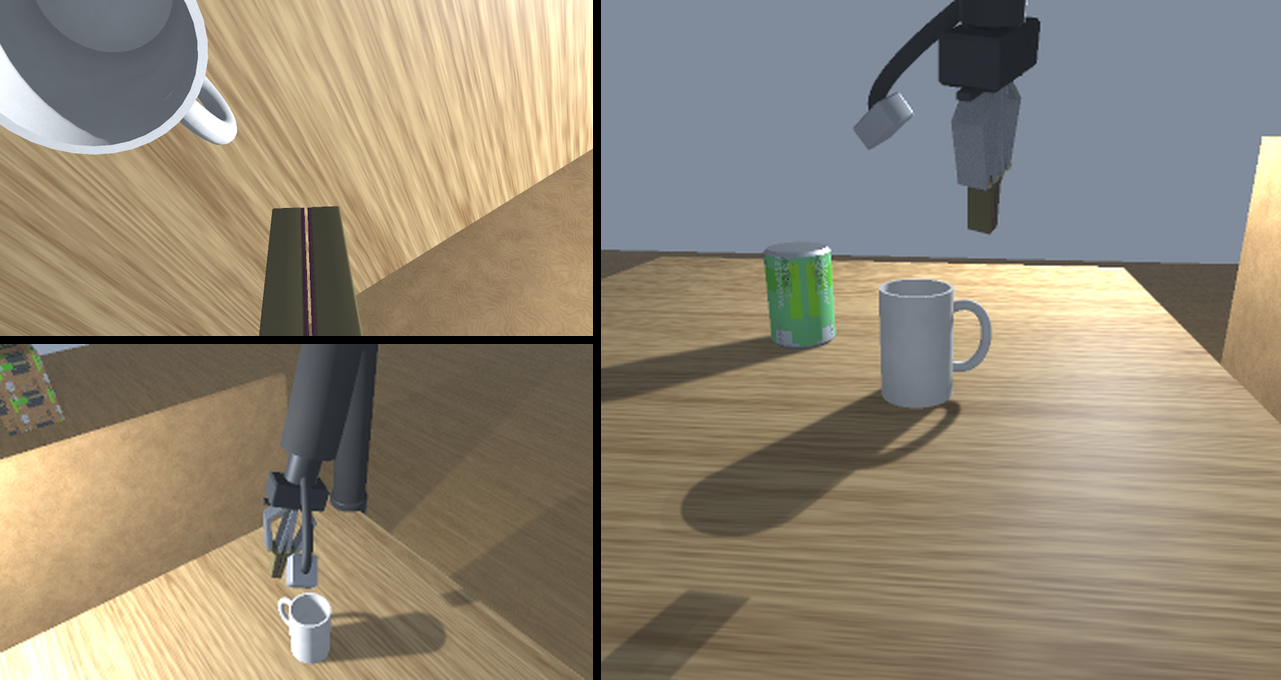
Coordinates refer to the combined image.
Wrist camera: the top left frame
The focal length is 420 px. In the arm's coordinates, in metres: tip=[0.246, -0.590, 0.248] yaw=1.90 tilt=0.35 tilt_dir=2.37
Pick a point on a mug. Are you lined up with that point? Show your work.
Mug: pixel (107, 74)
Where the gripper would land: (215, 57)
Gap right in the image ≈ -0.052 m
Gap up in the image ≈ 0.011 m (measured in the arm's xy plane; from this camera angle, the point appears below the landing spot)
Image right, in the arm's axes = (cos(yaw), sin(yaw)) = (cos(1.90), sin(1.90)) = (-0.323, 0.946)
Image up, in the arm's axes = (-sin(yaw), cos(yaw)) = (-0.946, -0.323)
Move = gap right × image right + gap up × image up = -0.052 × (-0.323, 0.946) + 0.011 × (-0.946, -0.323) = (0.006, -0.053) m
Goal = tip + move = (0.246, -0.590) + (0.006, -0.053) = (0.252, -0.643) m
Length of the move = √(0.006² + (-0.053)²) = 0.053 m
Lined up (within 0.02 m)? 0.053 ≥ 0.02, so no
